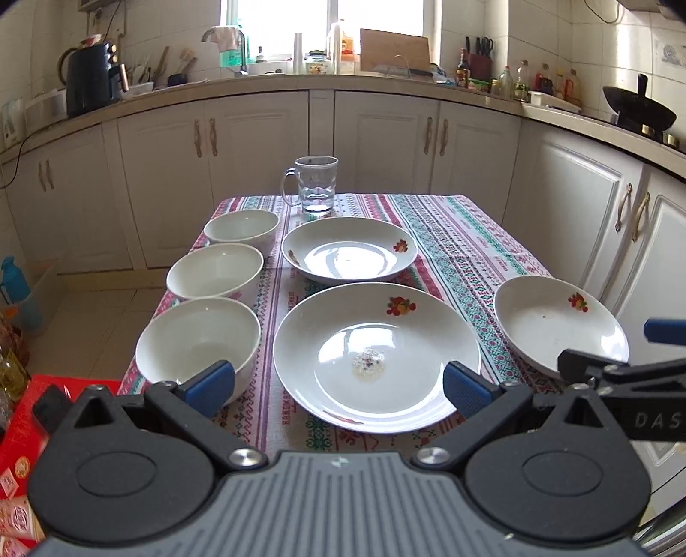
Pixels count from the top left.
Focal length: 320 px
What's the distance to the point at (92, 259) from the camera position? 1.198 meters.
Of the two, the point at (436, 396) and the point at (540, 419), which is closest to the camera? The point at (540, 419).
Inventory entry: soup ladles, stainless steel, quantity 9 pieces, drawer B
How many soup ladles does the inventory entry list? The entry lists 9 pieces.
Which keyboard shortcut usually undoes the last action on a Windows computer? Ctrl+Z
Along the viewing direction, how far away is the point at (292, 505)? 0.046 meters.
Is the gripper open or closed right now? It is open.
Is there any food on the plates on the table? No, the plates are empty.
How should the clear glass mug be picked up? Grip it gently by the handle or around its sides, since glass can crack if squeezed hard.
Distance of the big plate @ (377, 356) from the lens? 0.301 meters.
